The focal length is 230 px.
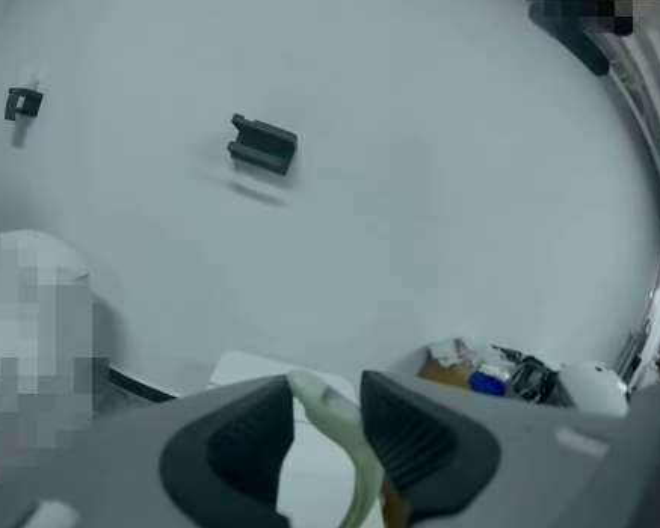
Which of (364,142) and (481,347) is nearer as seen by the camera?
(364,142)

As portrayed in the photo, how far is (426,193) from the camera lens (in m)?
0.672

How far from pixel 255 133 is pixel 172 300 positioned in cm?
58.8

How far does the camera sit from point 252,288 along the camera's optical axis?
0.683 metres

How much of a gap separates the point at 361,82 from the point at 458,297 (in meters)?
0.794

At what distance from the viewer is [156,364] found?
711mm

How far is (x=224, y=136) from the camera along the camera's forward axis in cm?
57.0

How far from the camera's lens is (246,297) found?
2.257ft

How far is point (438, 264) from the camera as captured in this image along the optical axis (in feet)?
2.410

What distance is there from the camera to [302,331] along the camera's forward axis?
73.7 centimetres

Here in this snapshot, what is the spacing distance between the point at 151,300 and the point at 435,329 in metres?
1.026

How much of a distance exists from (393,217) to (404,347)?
0.476 metres

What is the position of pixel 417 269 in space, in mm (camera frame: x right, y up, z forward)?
(290, -17, 729)

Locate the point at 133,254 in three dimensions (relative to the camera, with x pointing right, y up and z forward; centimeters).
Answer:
(-64.9, 3.3, 61.1)

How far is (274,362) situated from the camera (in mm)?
631

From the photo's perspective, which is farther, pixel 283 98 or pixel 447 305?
pixel 447 305

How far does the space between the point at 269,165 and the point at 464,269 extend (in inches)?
28.52

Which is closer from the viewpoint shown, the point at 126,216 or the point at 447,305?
the point at 126,216

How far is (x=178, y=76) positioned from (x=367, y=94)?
23.00 inches

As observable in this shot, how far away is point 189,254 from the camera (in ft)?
2.085

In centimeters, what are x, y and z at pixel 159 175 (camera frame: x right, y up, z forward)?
(-51.9, 27.2, 56.9)
